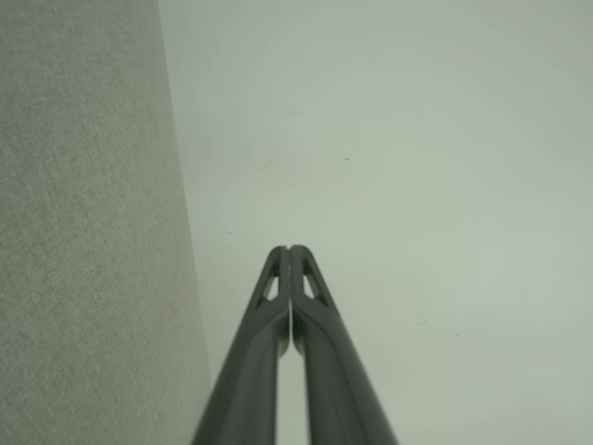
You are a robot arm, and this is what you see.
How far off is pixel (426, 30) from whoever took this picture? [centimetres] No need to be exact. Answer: Roughly 53 cm.
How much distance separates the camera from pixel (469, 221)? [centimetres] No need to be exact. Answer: Estimated at 70 cm.
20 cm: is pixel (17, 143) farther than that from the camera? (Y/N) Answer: N
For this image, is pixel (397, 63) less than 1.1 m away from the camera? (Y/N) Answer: Y
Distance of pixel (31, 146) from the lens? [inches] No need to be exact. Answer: I'd estimate 5 in.
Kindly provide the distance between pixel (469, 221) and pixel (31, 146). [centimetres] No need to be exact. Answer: The distance is about 74 cm.
